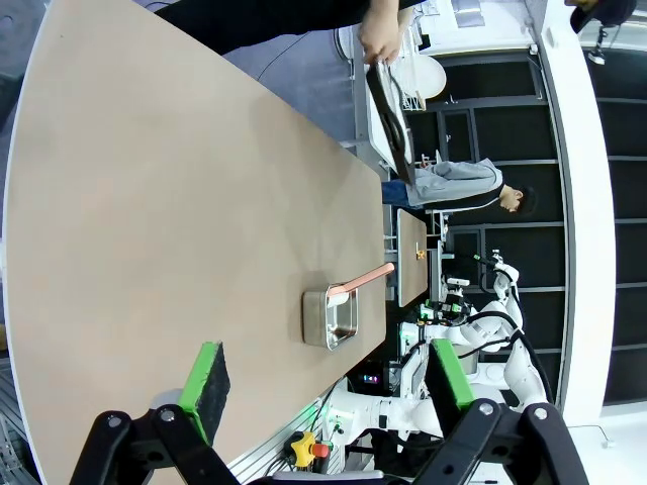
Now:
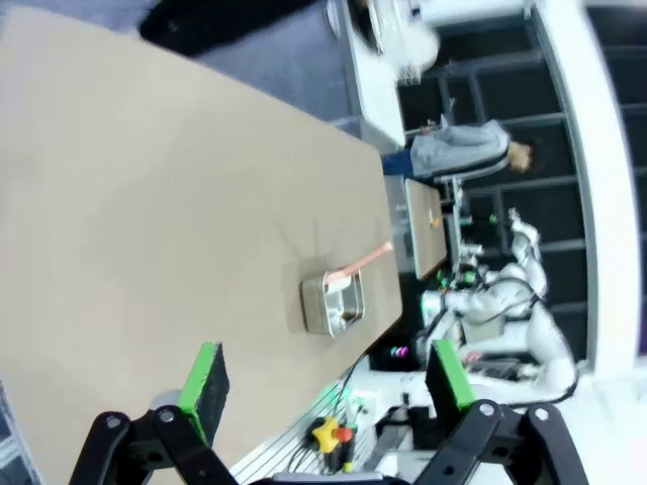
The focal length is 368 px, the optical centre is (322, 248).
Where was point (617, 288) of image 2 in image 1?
[592, 335]
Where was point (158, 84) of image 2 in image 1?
[198, 76]
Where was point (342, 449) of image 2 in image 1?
[315, 465]
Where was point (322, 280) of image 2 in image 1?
[325, 292]
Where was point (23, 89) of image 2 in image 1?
[73, 52]
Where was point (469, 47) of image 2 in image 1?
[471, 86]
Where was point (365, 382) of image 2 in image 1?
[343, 402]
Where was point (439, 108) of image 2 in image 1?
[435, 143]
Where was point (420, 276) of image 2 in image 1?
[402, 304]
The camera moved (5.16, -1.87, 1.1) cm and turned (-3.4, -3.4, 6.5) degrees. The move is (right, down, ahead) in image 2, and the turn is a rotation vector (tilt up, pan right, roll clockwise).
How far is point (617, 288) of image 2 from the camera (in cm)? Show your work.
Same point in image 1: (592, 335)
Lens distortion: too large to triangulate
Depth by eye ≈ 304.5 cm
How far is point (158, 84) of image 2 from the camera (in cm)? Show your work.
Same point in image 1: (198, 76)
Lens distortion: too large to triangulate
Depth by eye ≈ 41.9 cm
